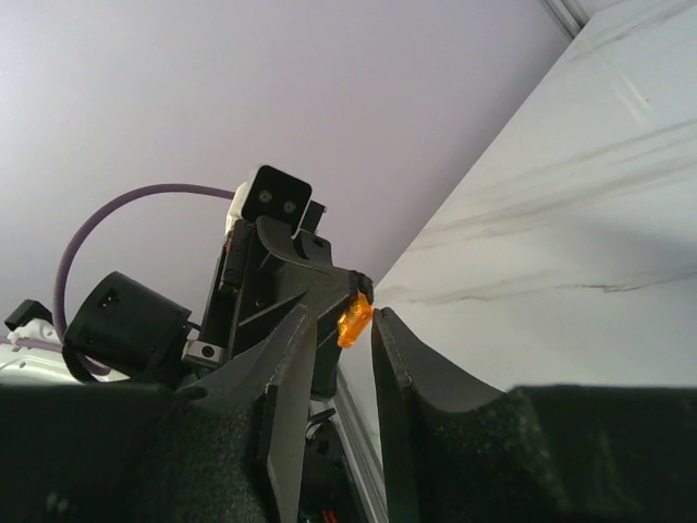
Please report the distance between the lens and point [401, 222]. Measure in inches. Round it. Reply in plain English. 32 inches from the camera.
Roughly how much farther back than point [325, 481] is point [447, 80]? Measure in inches. Round it. Reply in plain English. About 10 inches further away.
Along the viewing direction, how far away is point [76, 108]? Measure in inches. Round it. Reply in plain English. 25 inches from the camera.
Depth to point [670, 221], please. Measure in inches. Round it. Reply in plain English. Depth: 14 inches.
Camera-to-point [494, 202] range? Measure in inches. Round it. Reply in plain English. Estimated at 23 inches.
What's the as-the-crow-flies distance from point [401, 222] to point [440, 169]? Measure in inches. Round it. Reply in plain English. It comes to 5 inches.
How far from the camera would you say point [440, 169] is? Measure in inches. Round it. Reply in plain English. Around 31 inches.
How long would a straight line from point [494, 202] to point [325, 481] be? Measure in inches. Round it. Reply in plain English. I get 16 inches.
